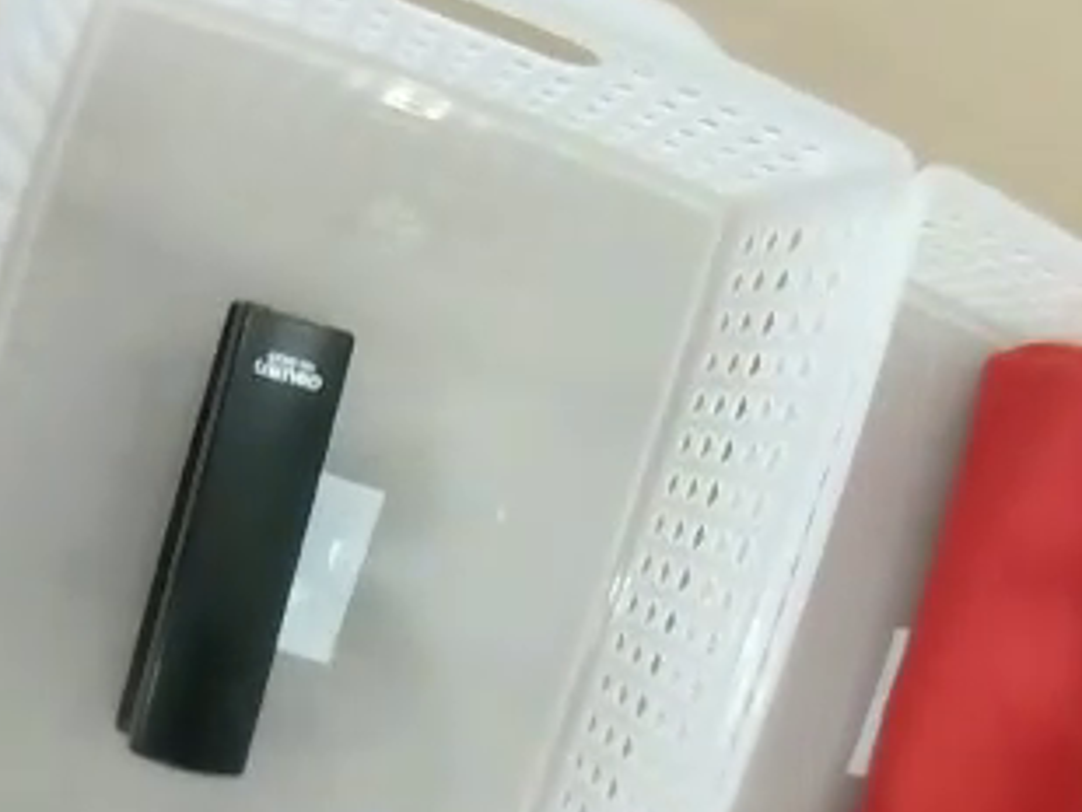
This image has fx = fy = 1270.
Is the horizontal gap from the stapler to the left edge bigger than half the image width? no
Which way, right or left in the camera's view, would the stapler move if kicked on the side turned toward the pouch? left
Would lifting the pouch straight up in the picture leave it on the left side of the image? no
